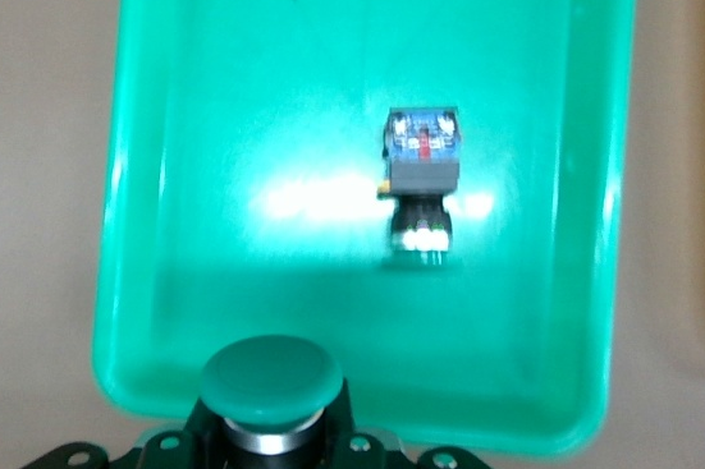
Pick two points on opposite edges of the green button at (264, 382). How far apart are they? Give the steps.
Physical size ~ 3.8 cm
Edge pixels: (202, 382), (342, 382)
Size in the image = 342 - 202 = 140 px
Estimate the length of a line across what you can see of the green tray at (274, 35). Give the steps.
Physical size ~ 24.9 cm
Edge pixels: (110, 154), (619, 189)
Size in the image = sqrt((619 - 110)**2 + (189 - 154)**2) = 510 px
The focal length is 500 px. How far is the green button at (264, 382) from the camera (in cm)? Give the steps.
Depth = focal length * physical size / size in the image = 500 * 3.8 / 140 = 13.6 cm
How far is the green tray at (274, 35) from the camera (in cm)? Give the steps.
Depth = focal length * physical size / size in the image = 500 * 24.9 / 510 = 24.4 cm
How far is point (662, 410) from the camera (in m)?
0.251
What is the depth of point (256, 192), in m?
0.268
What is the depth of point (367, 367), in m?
0.261
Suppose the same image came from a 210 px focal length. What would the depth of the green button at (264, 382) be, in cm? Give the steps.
Depth = focal length * physical size / size in the image = 210 * 3.8 / 140 = 5.7 cm
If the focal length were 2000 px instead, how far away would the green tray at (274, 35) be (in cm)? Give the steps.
Depth = focal length * physical size / size in the image = 2000 * 24.9 / 510 = 97.6 cm
